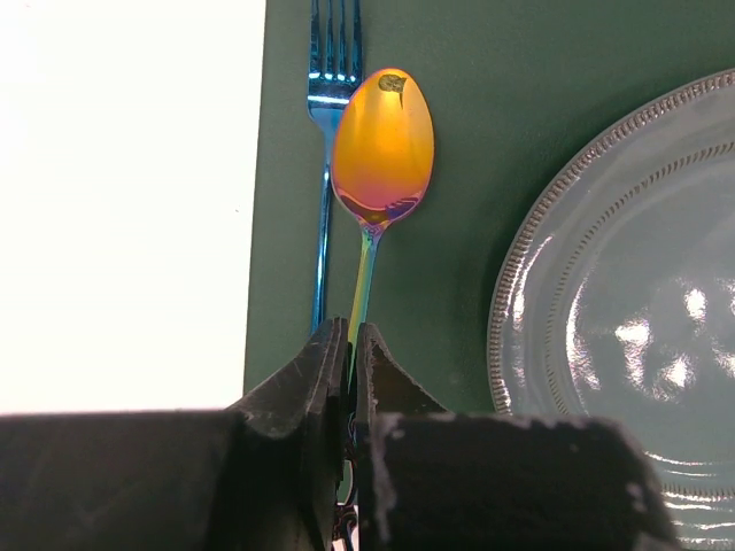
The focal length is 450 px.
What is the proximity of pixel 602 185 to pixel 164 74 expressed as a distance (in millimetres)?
195

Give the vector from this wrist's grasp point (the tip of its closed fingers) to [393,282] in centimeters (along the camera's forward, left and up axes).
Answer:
(6.6, -1.5, 1.5)

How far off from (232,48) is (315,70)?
3.9 cm

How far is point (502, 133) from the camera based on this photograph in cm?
19.4

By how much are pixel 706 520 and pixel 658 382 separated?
0.251 ft

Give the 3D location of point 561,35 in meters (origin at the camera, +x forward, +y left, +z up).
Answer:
(0.183, -0.077, 0.101)

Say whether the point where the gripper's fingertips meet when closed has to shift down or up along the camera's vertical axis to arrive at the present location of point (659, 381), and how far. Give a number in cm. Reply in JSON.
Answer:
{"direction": "down", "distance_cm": 3.2}

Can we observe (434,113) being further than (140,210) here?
No

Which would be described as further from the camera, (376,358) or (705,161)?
(705,161)

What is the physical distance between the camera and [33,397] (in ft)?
0.822

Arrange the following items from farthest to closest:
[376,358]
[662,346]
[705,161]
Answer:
[662,346] → [705,161] → [376,358]

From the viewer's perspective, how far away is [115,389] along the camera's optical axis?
0.245 meters

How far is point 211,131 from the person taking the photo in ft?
0.669

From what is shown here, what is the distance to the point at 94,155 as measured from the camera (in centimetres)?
21.1

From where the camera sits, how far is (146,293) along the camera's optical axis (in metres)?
0.228

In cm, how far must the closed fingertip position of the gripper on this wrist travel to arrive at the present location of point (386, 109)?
8.1

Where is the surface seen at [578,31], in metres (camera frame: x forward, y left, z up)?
(0.182, -0.084, 0.102)

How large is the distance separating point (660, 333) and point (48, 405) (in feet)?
1.061

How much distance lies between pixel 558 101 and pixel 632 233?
0.065 m

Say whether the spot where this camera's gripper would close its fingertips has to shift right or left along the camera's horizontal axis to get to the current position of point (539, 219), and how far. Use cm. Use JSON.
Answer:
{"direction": "right", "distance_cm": 7.3}

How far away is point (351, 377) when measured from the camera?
108mm

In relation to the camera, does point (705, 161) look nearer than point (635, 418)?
Yes

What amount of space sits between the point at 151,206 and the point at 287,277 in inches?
2.92

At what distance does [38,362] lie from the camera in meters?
0.244

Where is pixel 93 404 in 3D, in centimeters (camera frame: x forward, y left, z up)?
(24.9, 15.6, -7.0)

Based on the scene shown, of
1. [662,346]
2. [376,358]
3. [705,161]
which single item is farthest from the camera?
[662,346]

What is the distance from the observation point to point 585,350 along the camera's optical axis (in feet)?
0.688
